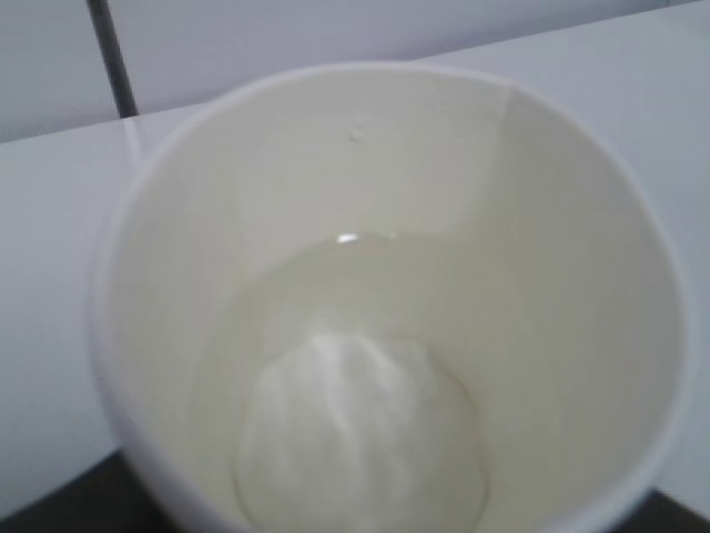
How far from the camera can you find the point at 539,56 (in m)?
0.327

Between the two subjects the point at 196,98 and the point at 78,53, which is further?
the point at 196,98

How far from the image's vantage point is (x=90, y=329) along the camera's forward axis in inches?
6.24

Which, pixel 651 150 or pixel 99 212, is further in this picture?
pixel 651 150

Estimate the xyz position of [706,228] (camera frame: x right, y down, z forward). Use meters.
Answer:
(0.129, -0.007, 0.203)

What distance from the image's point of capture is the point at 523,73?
307 mm

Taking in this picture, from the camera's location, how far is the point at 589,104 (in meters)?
0.278

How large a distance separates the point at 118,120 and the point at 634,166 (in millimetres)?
233

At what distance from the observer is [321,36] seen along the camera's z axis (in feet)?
0.952

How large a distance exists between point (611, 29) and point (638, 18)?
0.036 metres

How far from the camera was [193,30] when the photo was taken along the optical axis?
0.255 meters

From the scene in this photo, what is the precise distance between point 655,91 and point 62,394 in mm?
302

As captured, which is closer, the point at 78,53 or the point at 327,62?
the point at 78,53

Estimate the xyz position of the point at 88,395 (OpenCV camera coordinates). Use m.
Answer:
(-0.070, 0.039, 0.145)

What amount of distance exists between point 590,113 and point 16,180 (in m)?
0.259

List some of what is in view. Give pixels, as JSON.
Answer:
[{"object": "paper cup", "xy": [377, 167]}]

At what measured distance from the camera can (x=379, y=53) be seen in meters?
0.315

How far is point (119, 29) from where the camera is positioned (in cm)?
23.9
